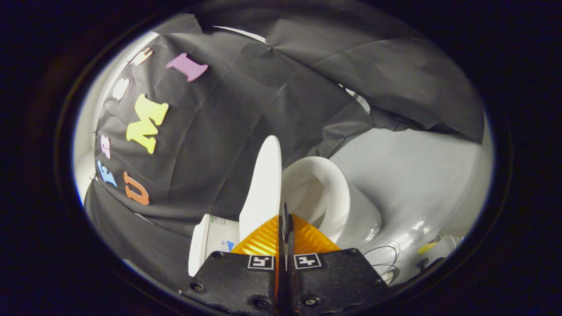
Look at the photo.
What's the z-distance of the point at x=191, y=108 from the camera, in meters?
0.675 meters.
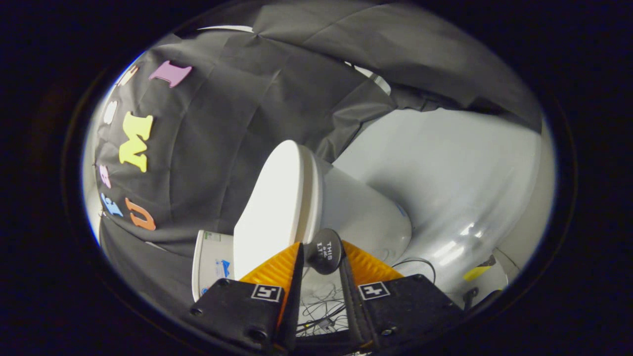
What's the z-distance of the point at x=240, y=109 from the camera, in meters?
0.702 meters.
